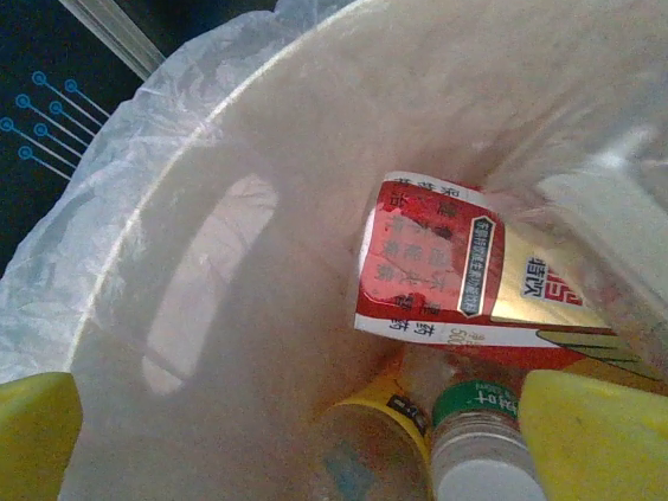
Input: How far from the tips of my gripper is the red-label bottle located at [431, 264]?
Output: 8.7 centimetres
